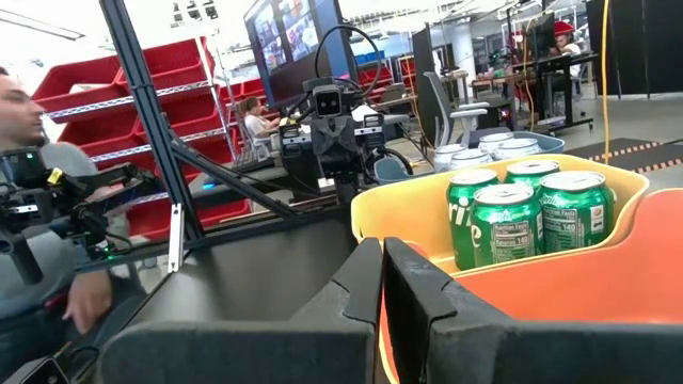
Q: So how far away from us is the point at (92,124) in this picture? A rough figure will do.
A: 225cm.
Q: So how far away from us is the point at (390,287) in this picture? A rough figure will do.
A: 9cm.
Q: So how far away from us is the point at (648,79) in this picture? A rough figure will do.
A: 437cm.
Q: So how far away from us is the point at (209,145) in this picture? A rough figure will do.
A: 228cm.
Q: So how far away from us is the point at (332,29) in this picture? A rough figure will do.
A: 91cm.
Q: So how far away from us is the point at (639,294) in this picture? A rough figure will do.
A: 30cm.
